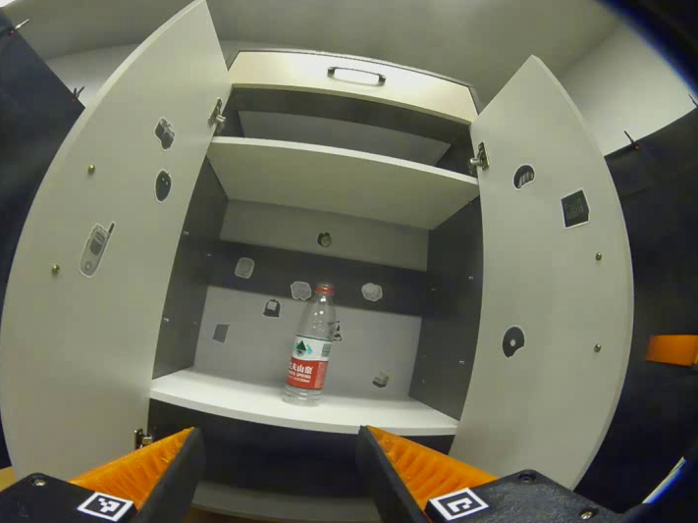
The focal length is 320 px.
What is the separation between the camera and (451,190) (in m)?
0.538

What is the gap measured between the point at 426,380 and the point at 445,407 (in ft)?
0.360

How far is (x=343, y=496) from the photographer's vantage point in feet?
1.392

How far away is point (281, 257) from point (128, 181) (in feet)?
1.463

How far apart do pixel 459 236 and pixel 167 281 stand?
515 millimetres

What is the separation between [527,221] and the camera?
37.6 cm

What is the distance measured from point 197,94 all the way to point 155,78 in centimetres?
12.1

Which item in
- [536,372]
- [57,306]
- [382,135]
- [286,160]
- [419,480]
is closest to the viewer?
[419,480]

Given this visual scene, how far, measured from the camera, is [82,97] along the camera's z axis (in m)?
0.776

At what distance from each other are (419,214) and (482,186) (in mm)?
186

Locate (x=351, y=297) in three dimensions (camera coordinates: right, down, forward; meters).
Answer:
(0.008, 0.089, 0.680)

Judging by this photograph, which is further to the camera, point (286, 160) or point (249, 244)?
point (249, 244)

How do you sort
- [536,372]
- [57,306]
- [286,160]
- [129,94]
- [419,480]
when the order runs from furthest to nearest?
1. [286,160]
2. [536,372]
3. [129,94]
4. [57,306]
5. [419,480]

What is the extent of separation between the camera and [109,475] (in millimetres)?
60

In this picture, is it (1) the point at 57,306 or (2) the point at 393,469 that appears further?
(1) the point at 57,306

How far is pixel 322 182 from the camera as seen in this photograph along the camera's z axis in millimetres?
568

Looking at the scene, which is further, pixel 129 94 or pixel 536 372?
pixel 536 372

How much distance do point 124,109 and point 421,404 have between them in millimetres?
696

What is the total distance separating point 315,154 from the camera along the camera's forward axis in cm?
47.5

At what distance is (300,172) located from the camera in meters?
0.537

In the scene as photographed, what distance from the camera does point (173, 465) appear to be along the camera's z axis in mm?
84

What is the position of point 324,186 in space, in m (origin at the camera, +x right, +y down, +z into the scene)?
(-0.043, -0.163, 0.589)

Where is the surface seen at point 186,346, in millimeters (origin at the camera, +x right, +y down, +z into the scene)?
(-308, 187, 522)
